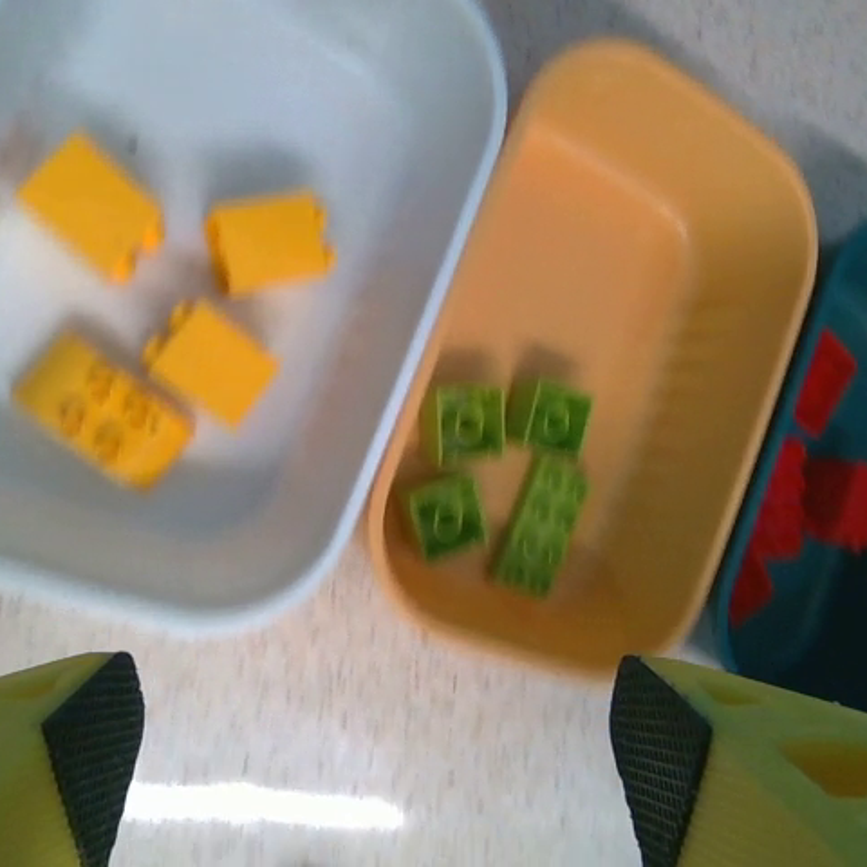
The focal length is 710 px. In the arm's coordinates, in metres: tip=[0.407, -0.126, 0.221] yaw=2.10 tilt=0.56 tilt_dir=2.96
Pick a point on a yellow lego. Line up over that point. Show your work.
Yellow lego: pixel (80, 194)
Going straight down, the gripper lands at: (186, 487)
Offset right in the image: about -0.038 m
Offset up in the image: about 0.106 m
Image right, in the arm's axes = (cos(yaw), sin(yaw)) = (cos(2.10), sin(2.10)) = (-0.505, 0.863)
Image up, in the arm's axes = (-sin(yaw), cos(yaw)) = (-0.863, -0.505)
Move = offset right * image right + offset up * image up = -0.038 * (-0.505, 0.863) + 0.106 * (-0.863, -0.505) = (-0.072, -0.086) m
New position = tip + move = (0.407, -0.126) + (-0.072, -0.086) = (0.335, -0.212) m
Length of the move = sqrt((-0.072)^2 + (-0.086)^2) = 0.112 m
Lined up before moving (within 0.02 m)? 0.112 >= 0.02, so no
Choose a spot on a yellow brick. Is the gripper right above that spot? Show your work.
Yellow brick: pixel (215, 365)
Going straight down, the gripper lands at: (186, 487)
Offset right in the image: about 0.006 m
Offset up in the image: about 0.048 m
Image right, in the arm's axes = (cos(yaw), sin(yaw)) = (cos(2.10), sin(2.10)) = (-0.505, 0.863)
Image up, in the arm's axes = (-sin(yaw), cos(yaw)) = (-0.863, -0.505)
Move = offset right * image right + offset up * image up = 0.006 * (-0.505, 0.863) + 0.048 * (-0.863, -0.505) = (-0.044, -0.019) m
New position = tip + move = (0.407, -0.126) + (-0.044, -0.019) = (0.363, -0.145) m
Length of the move = sqrt((-0.044)^2 + (-0.019)^2) = 0.048 m
Lined up (within 0.02 m)? 0.048 >= 0.02, so no
